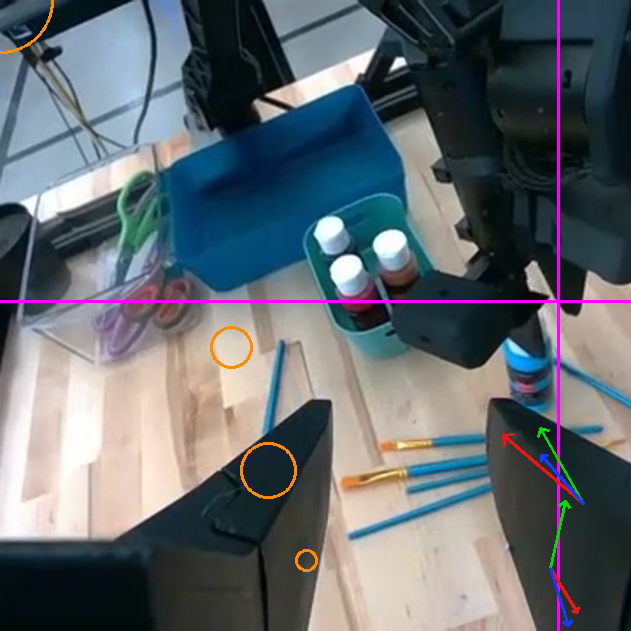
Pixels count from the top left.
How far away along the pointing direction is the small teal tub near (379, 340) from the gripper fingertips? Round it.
about 0.35 m
